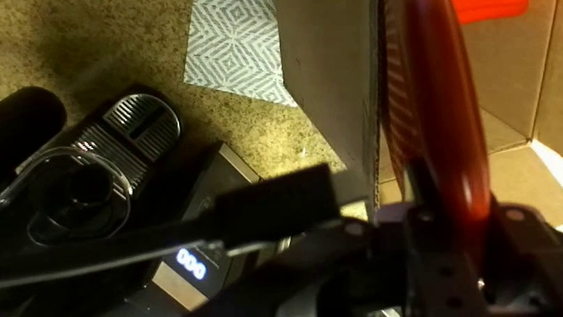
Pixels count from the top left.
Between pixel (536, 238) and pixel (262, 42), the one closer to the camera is pixel (536, 238).
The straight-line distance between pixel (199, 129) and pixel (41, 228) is 25 centimetres.
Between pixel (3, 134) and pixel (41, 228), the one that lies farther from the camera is pixel (3, 134).
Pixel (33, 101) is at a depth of 72 centimetres.
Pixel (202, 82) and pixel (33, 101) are 22 centimetres apart.
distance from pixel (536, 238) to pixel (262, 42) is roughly 58 centimetres
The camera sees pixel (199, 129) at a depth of 74 centimetres.
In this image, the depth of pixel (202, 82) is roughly 70 centimetres.
